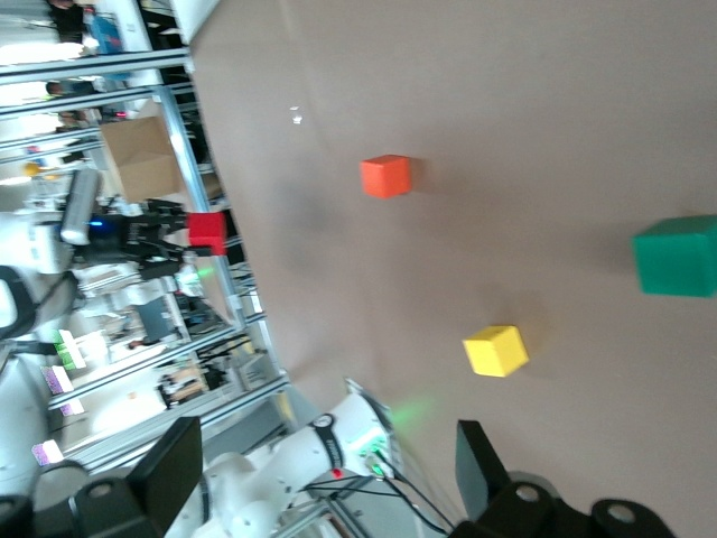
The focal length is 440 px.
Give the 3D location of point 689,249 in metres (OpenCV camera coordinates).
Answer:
(0.235, -0.015, 0.308)

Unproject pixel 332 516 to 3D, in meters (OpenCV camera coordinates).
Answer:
(-0.128, 1.071, 1.879)

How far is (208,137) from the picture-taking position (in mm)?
1433

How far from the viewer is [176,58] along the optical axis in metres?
1.422

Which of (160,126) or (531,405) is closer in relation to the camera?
(531,405)

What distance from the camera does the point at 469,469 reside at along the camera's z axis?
0.129 m

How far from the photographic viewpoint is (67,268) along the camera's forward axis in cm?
54.1

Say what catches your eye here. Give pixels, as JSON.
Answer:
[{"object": "red block", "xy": [206, 230]}]

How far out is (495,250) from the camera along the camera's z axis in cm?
53.5

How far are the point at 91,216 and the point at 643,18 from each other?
61.1 centimetres

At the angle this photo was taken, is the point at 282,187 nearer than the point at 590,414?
No

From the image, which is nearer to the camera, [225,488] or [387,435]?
[225,488]

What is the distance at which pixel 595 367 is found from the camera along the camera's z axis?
469mm

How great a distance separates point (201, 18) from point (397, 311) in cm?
92.8

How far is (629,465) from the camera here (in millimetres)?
477

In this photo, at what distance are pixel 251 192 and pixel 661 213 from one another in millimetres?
1081

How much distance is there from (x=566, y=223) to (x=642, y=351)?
14.4 centimetres

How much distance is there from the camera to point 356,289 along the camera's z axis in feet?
2.948
